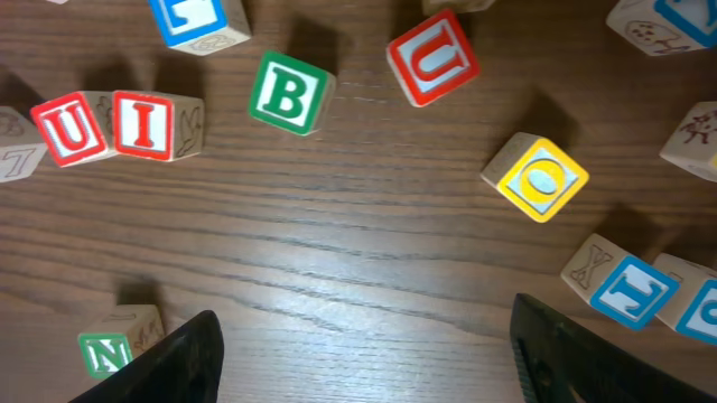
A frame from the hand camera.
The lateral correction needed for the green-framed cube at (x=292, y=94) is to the left.
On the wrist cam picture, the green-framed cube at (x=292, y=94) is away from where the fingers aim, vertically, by five centimetres up.
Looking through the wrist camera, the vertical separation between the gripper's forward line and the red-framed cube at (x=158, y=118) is four centimetres up.
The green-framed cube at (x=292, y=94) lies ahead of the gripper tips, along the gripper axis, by nine centimetres.
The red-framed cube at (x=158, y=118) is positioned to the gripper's left.
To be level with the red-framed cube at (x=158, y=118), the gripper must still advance ten centimetres.
